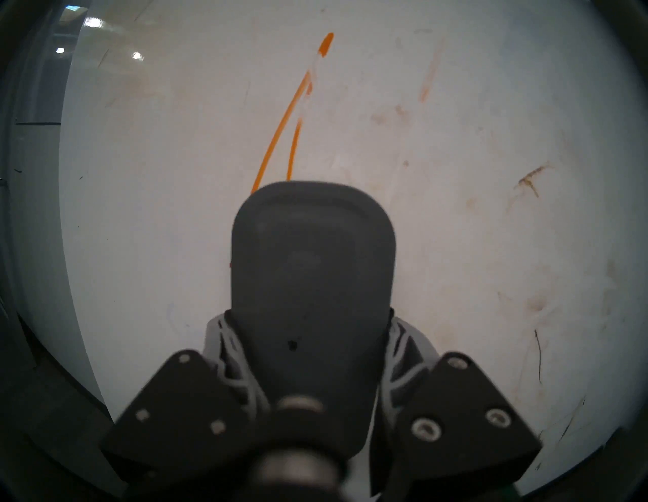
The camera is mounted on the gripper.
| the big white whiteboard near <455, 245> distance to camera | 9.4 centimeters |
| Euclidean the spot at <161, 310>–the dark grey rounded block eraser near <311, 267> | 11.4 centimeters |
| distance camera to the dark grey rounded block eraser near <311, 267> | 8.4 centimeters |
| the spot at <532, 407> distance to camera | 10.6 centimeters |
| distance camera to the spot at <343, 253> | 8.3 centimeters |
